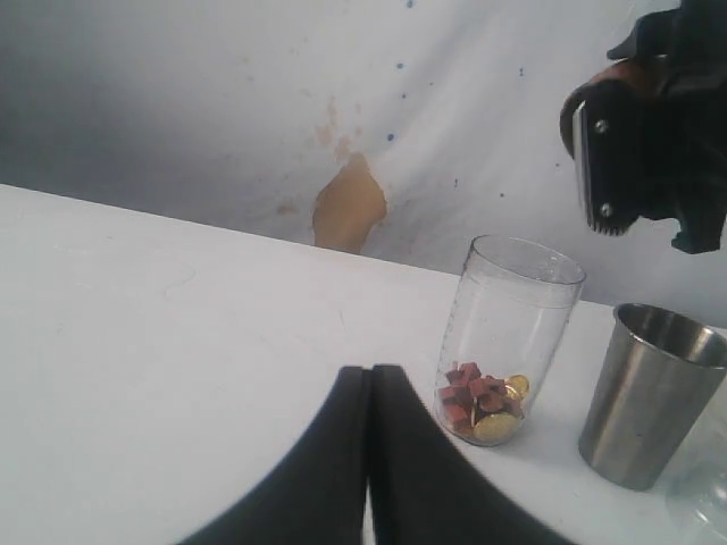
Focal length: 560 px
**I want to know the distance between the gripper fingertips and the steel tumbler at pixel (649, 392). Report lengths in cm.**
35.0 centimeters

